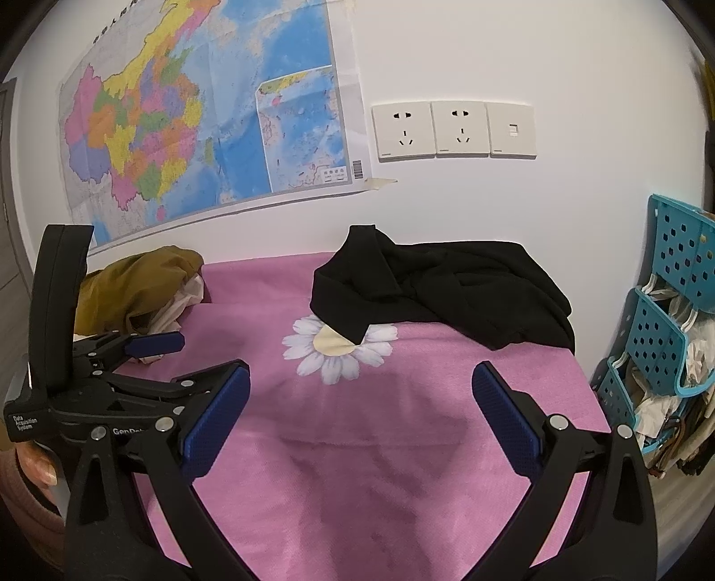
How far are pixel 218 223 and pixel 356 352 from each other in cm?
35.9

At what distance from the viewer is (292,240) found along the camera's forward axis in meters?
0.466

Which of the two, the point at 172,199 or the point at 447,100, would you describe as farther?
the point at 172,199

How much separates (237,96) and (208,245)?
290 millimetres

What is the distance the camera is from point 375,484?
0.593 ft

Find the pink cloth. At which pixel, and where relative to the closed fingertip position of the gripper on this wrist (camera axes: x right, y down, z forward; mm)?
[380, 447], offset (18, 98, 81)

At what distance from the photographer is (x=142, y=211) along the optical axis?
0.462 metres

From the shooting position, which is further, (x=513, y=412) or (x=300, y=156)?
(x=300, y=156)

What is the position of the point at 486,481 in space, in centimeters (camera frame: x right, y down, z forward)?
(10.2, 15.1, 16.3)

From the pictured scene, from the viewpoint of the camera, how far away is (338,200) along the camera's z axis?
0.423 m

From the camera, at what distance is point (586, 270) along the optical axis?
41.2 cm

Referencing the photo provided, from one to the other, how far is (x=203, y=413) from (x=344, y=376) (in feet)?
0.735

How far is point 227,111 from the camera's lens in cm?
35.1

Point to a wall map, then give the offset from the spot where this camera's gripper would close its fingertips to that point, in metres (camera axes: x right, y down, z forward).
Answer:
(209, 120), offset (-0.256, -0.329, 0.231)

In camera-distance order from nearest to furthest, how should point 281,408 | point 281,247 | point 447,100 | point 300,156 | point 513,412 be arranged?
point 513,412 < point 281,408 < point 447,100 < point 300,156 < point 281,247

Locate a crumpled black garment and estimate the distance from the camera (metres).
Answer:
[442,291], 0.320 metres

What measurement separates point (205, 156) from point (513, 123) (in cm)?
51.5

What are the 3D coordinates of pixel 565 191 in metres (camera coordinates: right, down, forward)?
(0.355, -0.169, 0.353)

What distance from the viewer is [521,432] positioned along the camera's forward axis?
68 mm

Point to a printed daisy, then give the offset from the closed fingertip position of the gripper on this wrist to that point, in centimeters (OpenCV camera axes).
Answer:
[339,344], offset (-2.4, 2.9, 20.4)

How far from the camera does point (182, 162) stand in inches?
15.92
